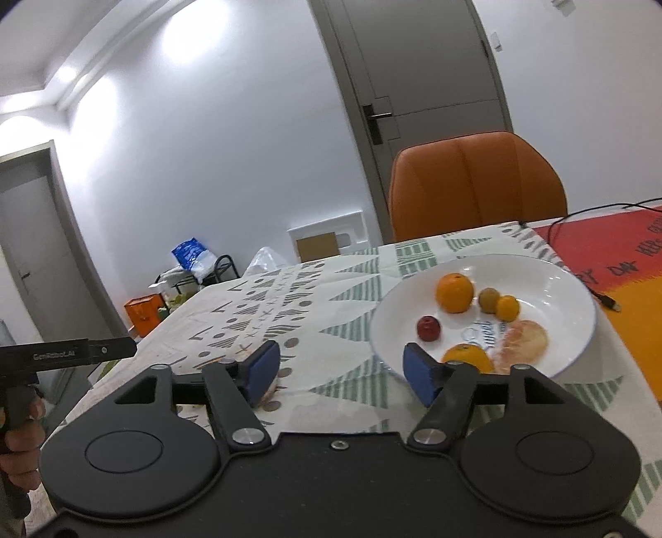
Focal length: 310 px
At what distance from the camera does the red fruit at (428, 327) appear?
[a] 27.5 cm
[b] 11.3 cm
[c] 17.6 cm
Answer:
a
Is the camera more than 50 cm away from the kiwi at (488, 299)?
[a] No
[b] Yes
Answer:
a
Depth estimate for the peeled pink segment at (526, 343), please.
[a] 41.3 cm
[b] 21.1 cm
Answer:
b
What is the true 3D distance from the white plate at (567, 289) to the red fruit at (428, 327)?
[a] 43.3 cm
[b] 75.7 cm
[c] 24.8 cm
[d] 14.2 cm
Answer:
d
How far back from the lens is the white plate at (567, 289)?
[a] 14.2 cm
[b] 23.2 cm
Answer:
b
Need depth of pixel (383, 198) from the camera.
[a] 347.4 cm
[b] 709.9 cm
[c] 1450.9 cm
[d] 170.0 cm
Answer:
d
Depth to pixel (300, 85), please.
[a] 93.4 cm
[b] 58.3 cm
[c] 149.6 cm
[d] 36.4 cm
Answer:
c
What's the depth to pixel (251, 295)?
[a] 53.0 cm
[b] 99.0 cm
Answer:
a
